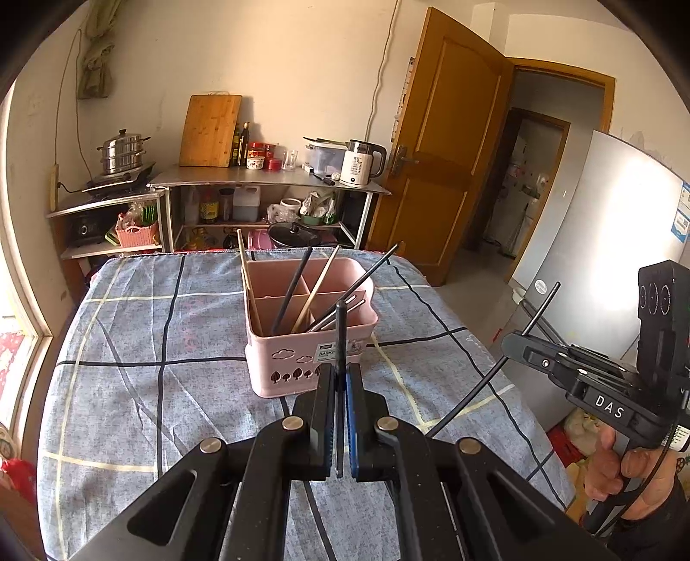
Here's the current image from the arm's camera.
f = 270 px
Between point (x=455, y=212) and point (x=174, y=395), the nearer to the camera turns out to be point (x=174, y=395).
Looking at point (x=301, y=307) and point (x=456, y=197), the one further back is point (x=456, y=197).
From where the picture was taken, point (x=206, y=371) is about 12.5 in away.
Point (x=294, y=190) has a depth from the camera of 62.1 in.
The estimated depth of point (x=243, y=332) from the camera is 15.3 in.
